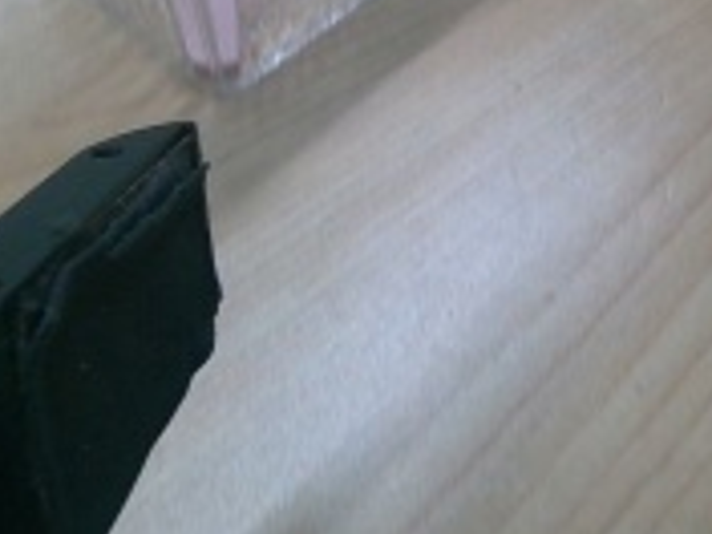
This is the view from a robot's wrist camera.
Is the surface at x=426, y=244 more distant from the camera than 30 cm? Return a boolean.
false
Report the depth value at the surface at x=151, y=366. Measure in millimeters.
94 mm, roughly.
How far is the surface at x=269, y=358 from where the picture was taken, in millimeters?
Around 175 mm.
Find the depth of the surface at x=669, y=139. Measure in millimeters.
The camera is 197 mm from the surface at x=669, y=139.
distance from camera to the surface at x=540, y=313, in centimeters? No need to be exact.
I'd estimate 18 cm.
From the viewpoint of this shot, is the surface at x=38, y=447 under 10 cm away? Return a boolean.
true
